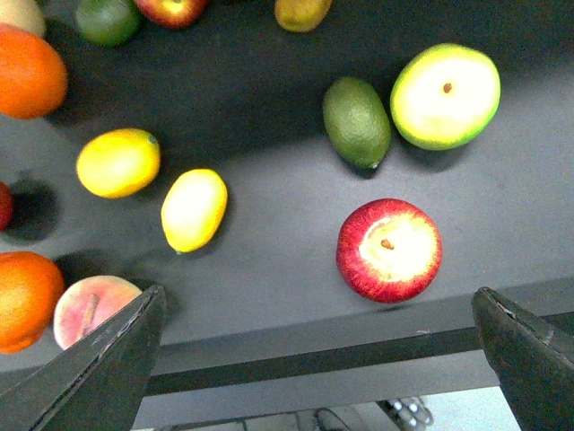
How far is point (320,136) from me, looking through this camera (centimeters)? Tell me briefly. Relative to the camera, point (320,136) sits at a depth of 36.3 cm.
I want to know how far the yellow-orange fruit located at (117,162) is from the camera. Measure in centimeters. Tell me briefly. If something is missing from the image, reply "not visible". Along the camera's viewing axis, the yellow-orange fruit located at (117,162) is 34.9 cm out.
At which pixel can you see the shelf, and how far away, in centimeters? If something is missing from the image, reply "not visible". (269,269), 34.9 cm
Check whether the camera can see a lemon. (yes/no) Yes.
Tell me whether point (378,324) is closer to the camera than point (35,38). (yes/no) Yes.
